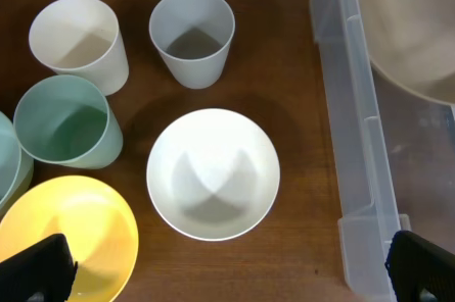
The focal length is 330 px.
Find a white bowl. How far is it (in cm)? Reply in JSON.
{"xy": [214, 171], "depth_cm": 34.5}
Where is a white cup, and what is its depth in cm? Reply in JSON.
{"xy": [75, 36], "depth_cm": 33.8}
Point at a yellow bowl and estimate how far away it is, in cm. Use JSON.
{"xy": [73, 205], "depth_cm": 32.4}
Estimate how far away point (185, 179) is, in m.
0.340
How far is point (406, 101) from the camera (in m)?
0.378
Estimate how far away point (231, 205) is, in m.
0.335
